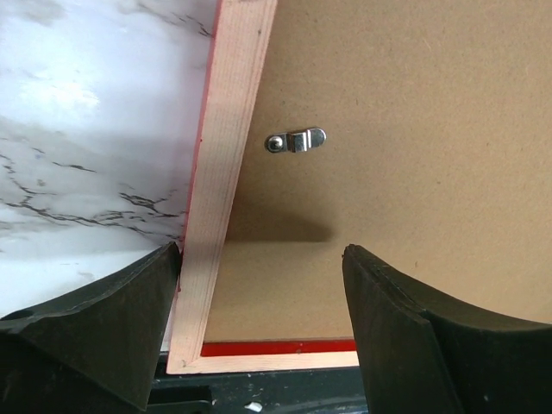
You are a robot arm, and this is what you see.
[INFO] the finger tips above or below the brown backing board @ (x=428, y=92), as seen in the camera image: below
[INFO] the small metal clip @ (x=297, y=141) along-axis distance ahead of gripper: 0.025m
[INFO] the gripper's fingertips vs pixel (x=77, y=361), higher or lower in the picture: higher
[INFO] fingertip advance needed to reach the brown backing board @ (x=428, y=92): 0.042m
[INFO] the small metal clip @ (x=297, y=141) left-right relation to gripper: right
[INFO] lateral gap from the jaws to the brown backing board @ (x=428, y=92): right: 0.067m
